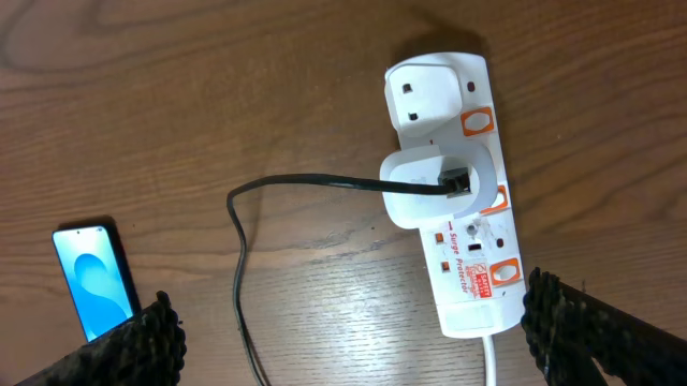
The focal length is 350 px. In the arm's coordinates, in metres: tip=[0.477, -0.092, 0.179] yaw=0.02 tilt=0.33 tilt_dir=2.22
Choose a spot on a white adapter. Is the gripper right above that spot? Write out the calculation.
White adapter: pixel (437, 91)
Going straight down, the gripper lands at: (383, 212)
Error right in the image ≈ 0.032 m
Error up in the image ≈ 0.076 m
Image right, in the arm's axes = (cos(yaw), sin(yaw)) = (cos(0.02), sin(0.02)) = (1.000, 0.020)
Image up, in the arm's axes = (-sin(yaw), cos(yaw)) = (-0.020, 1.000)
Move = error right × image right + error up × image up = 0.032 × (1.000, 0.020) + 0.076 × (-0.020, 1.000) = (0.030, 0.077) m
Goal = tip + move = (0.477, -0.092) + (0.030, 0.077) = (0.507, -0.015) m
Length of the move = √(0.030² + 0.077²) = 0.083 m
Lined up (within 0.02 m)? 0.083 ≥ 0.02, so no
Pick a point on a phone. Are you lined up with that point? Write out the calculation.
Phone: pixel (89, 248)
Going straight down, the gripper lands at: (383, 212)
Error right in the image ≈ -0.293 m
Error up in the image ≈ -0.062 m
Image right, in the arm's axes = (cos(yaw), sin(yaw)) = (cos(0.02), sin(0.02)) = (1.000, 0.020)
Image up, in the arm's axes = (-sin(yaw), cos(yaw)) = (-0.020, 1.000)
Move = error right × image right + error up × image up = -0.293 × (1.000, 0.020) + (-0.062) × (-0.020, 1.000) = (-0.292, -0.068) m
Goal = tip + move = (0.477, -0.092) + (-0.292, -0.068) = (0.185, -0.160) m
Length of the move = √((-0.292)² + (-0.068)²) = 0.300 m
Lined up (within 0.02 m)? 0.300 ≥ 0.02, so no
